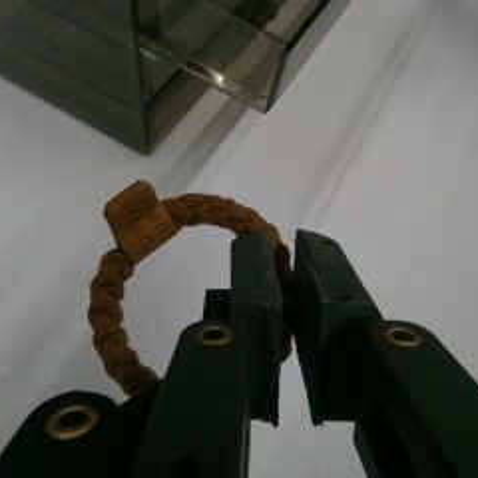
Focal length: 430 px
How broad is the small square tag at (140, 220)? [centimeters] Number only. 1.2
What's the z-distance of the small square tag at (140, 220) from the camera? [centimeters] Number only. 9.0
